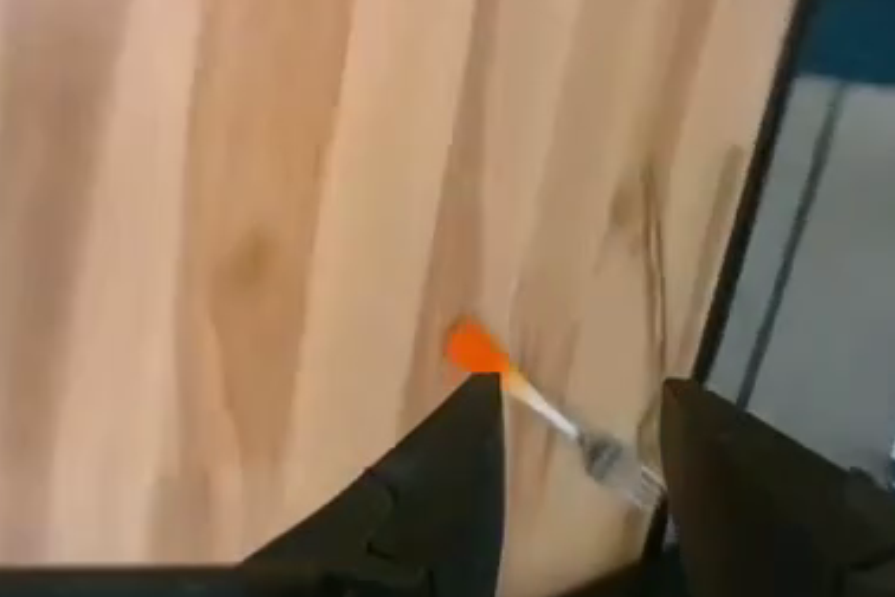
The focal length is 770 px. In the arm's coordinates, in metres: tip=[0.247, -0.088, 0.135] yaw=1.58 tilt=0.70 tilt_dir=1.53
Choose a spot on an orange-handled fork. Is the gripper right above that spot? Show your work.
Orange-handled fork: at (545, 411)
Spot straight below the gripper: (215, 196)
Offset right in the image ≈ 0.128 m
Offset up in the image ≈ -0.122 m
Image right, in the arm's axes = (cos(yaw), sin(yaw)) = (cos(1.58), sin(1.58)) = (-0.009, 1.000)
Image up, in the arm's axes = (-sin(yaw), cos(yaw)) = (-1.000, -0.009)
Move = offset right × image right + offset up × image up = 0.128 × (-0.009, 1.000) + (-0.122) × (-1.000, -0.009) = (0.121, 0.129) m
Target = tip + move = (0.247, -0.088) + (0.121, 0.129) = (0.368, 0.041) m
Distance to move = √(0.121² + 0.129²) = 0.177 m
Lined up (within 0.02 m)? 0.177 ≥ 0.02, so no
